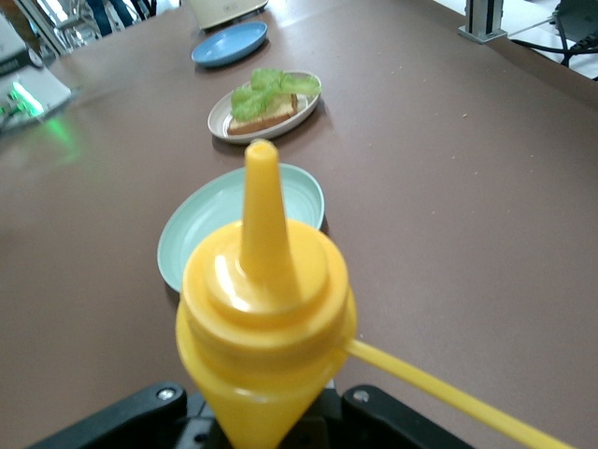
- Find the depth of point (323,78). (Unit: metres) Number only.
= 0.649
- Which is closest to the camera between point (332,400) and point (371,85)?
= point (332,400)
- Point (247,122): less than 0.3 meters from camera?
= No
